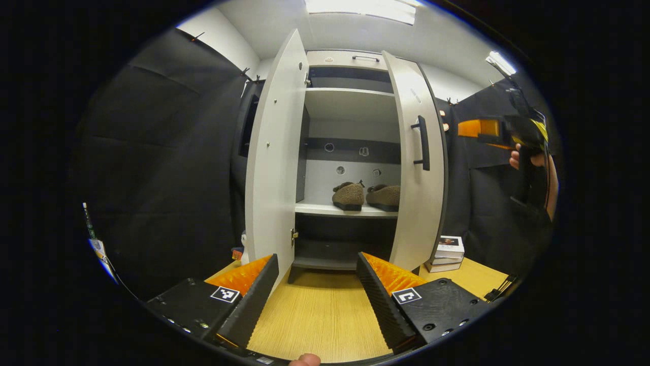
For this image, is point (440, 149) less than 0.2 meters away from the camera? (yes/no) no
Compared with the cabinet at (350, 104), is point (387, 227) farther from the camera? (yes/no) yes
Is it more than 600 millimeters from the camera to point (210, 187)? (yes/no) yes
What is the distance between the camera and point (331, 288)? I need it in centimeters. about 42.9 centimeters
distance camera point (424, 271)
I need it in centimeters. about 47.2 centimeters
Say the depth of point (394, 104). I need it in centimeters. about 50.5 centimeters
